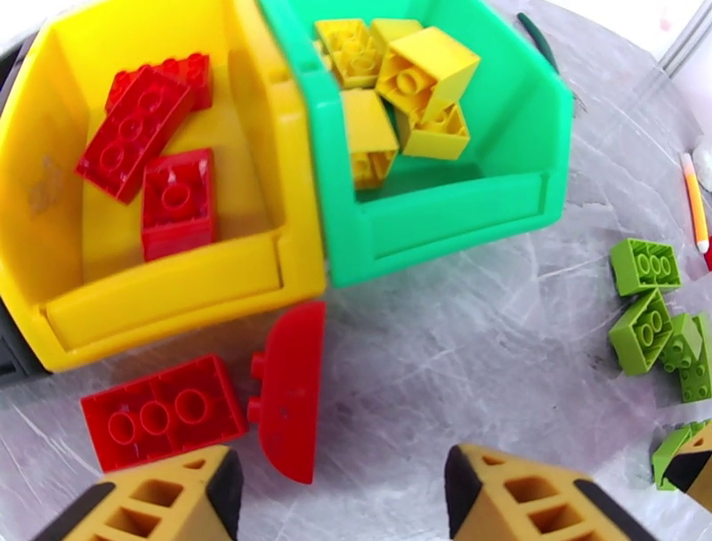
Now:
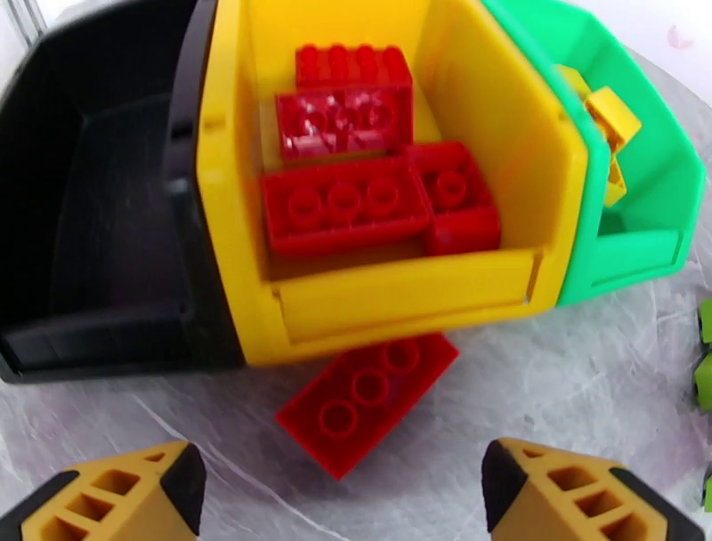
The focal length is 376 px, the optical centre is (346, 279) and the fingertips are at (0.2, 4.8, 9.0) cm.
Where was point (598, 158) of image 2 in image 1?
[322, 112]
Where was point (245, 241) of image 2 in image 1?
[8, 275]
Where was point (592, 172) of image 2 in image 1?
[316, 130]
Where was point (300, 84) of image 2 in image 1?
[110, 111]
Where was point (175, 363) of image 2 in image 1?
[12, 375]
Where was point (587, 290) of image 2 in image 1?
[370, 264]
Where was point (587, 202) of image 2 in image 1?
[321, 165]
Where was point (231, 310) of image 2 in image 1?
[19, 328]
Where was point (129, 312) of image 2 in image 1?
out of view
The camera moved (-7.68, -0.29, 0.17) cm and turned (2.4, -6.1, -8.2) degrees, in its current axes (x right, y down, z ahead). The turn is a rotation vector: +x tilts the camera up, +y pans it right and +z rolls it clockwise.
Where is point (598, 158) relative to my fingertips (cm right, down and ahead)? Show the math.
In image 1: (322, 112)
Lens distortion: too large to triangulate
Depth by eye ≈ 10.0 cm
Right of the camera ≈ 8.7 cm
Down from the camera ≈ -4.2 cm
From the fingertips = (right, down, depth) − fingertips = (8.7, -4.2, 10.0) − (0.2, 4.8, 9.0) = (8.5, -9.0, 1.0) cm
Is that point where the fingertips would close? no
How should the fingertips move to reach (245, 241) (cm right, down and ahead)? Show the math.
In image 1: (8, 275)
Lens distortion: too large to triangulate
Depth by eye ≈ 9.3 cm
Right of the camera = (x − centre x) × depth ÷ focal length = (245 − 346) × 9.3 ÷ 376 = -2.5 cm
Down from the camera = (y − centre y) × depth ÷ focal length = (241 − 279) × 9.3 ÷ 376 = -0.9 cm
From the fingertips = (right, down, depth) − fingertips = (-2.5, -0.9, 9.3) − (0.2, 4.8, 9.0) = (-2.7, -5.7, 0.3) cm
Is that point where the fingertips would close? no
